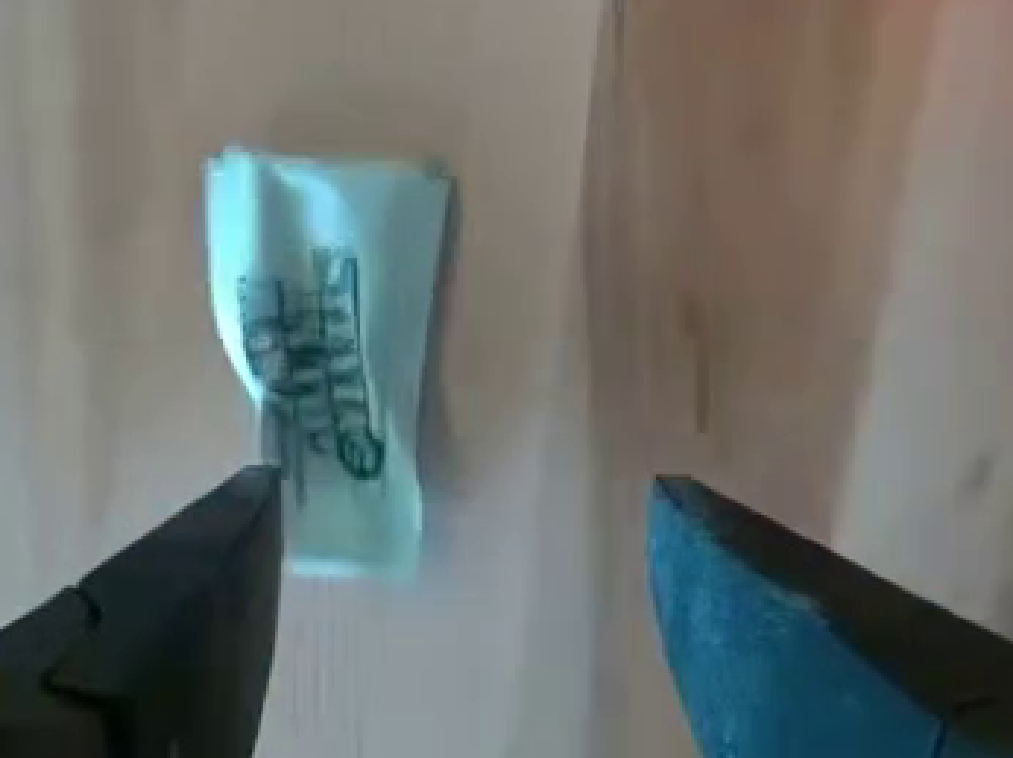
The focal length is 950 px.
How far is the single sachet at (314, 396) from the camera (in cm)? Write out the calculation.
Physical size ≈ 6.2 cm
Edges: (302, 573), (331, 159)
Size in pixels = sqrt((331 - 302)^2 + (573 - 159)^2) = 415 px
Depth = focal length * physical size / size in pixels = 950 * 6.2 / 415 = 14.2 cm
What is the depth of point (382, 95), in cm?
13.4
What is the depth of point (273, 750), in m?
0.158
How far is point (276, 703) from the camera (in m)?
0.156
